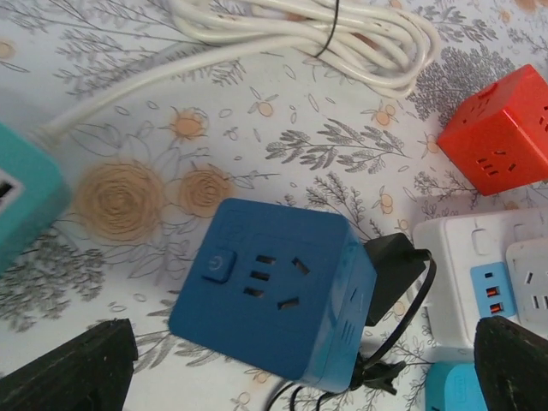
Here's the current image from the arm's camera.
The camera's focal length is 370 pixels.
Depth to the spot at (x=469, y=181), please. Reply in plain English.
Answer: 10.9 inches, roughly.
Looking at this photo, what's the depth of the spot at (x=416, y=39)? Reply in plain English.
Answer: Somewhere near 9.2 inches.
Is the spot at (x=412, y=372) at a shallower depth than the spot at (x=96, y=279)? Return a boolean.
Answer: false
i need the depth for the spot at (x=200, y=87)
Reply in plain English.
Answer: Approximately 8.4 inches.
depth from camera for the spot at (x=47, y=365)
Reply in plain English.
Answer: That's 2.8 inches.
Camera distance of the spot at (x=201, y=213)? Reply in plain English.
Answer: It's about 7.7 inches away.
